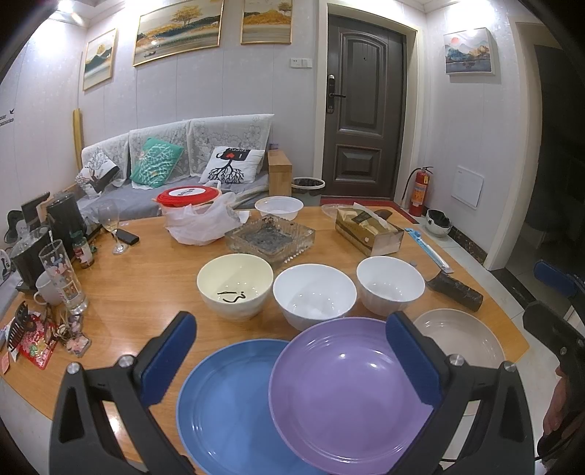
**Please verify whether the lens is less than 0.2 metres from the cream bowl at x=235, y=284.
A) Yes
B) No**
B)

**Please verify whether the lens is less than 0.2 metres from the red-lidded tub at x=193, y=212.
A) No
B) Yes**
A)

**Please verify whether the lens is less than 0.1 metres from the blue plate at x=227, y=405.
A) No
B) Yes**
A)

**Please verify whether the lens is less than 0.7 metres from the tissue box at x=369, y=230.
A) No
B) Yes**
B)

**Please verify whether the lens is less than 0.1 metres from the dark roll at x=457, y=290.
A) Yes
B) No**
B)

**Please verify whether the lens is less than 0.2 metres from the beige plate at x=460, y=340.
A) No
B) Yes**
A)

